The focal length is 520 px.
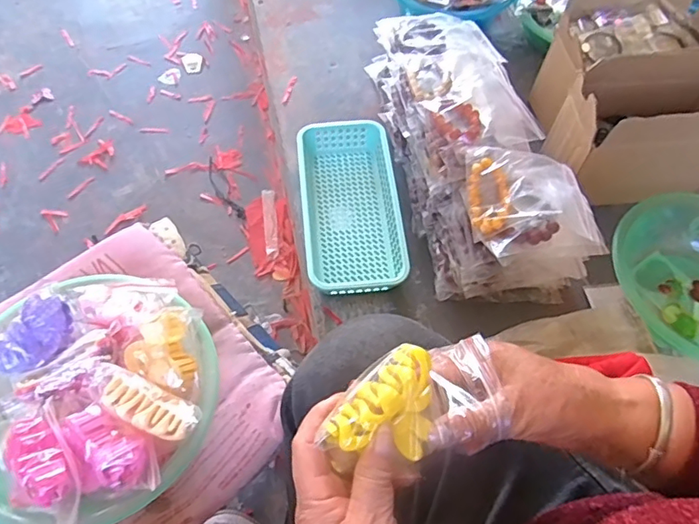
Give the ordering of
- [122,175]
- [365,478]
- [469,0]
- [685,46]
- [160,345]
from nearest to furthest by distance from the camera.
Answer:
[365,478]
[160,345]
[685,46]
[469,0]
[122,175]

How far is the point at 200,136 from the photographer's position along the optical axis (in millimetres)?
1056

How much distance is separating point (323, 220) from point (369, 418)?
0.454 meters

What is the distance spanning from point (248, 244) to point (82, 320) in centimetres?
43.6

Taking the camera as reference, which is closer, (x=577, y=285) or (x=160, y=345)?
(x=160, y=345)

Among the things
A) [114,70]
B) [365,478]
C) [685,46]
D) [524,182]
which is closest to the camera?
[365,478]

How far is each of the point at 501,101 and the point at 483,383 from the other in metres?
0.471

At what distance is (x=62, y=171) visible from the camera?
3.291ft

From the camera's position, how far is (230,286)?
898 millimetres

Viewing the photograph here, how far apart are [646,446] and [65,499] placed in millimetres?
424

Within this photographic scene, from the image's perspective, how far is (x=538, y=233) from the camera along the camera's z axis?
1.916 ft

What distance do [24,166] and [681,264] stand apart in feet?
3.719

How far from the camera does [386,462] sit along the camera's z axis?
0.313 metres

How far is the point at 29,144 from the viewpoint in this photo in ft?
3.378

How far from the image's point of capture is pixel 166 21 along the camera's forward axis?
1.218m

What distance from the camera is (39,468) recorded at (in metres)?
0.418

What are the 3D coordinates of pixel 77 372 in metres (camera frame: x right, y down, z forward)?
(-0.250, 0.102, 0.480)

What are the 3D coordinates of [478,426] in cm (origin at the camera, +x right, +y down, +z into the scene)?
(7.8, 10.0, 31.6)

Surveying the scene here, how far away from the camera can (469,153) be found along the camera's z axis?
0.611 metres

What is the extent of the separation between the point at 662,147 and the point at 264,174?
662 mm

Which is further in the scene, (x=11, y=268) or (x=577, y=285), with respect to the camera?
(x=11, y=268)

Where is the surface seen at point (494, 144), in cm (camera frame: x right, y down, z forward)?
(17.4, -14.2, 62.8)
